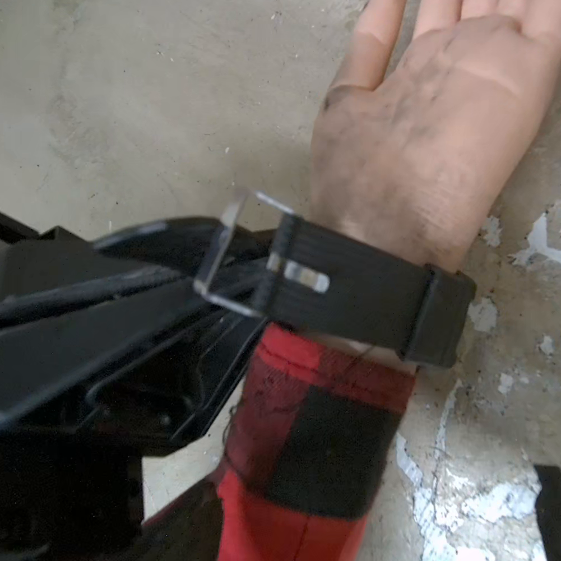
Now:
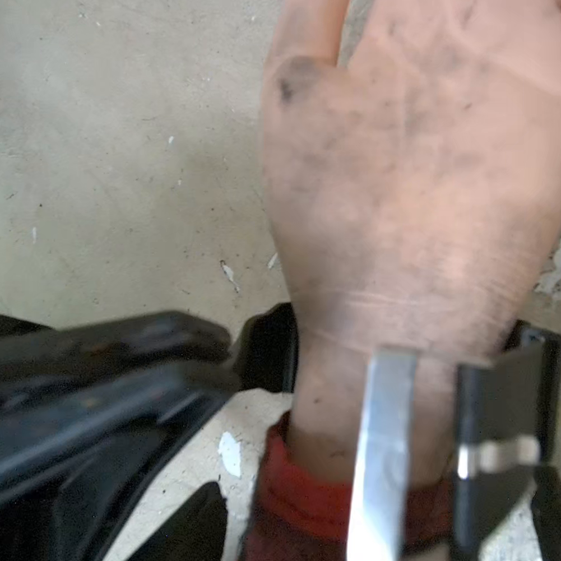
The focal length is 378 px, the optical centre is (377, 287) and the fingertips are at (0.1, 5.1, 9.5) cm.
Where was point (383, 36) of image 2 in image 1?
[400, 68]
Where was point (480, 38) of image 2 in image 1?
[452, 54]
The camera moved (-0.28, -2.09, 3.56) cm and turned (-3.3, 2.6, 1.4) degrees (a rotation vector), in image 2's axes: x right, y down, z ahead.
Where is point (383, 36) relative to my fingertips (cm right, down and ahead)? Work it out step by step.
Match in image 1: (400, 68)
Lens distortion: small, but non-square pixels can throw off triangulation
Depth by eye: about 9.8 cm
Right of the camera: about 0.1 cm
Down from the camera: about -6.1 cm
Offset = (right, down, depth) - fingertips = (0.1, -6.1, 9.8) - (0.1, 5.1, 9.5) = (0.0, -11.2, 0.3) cm
If I closed now, would that point be between the fingertips? no
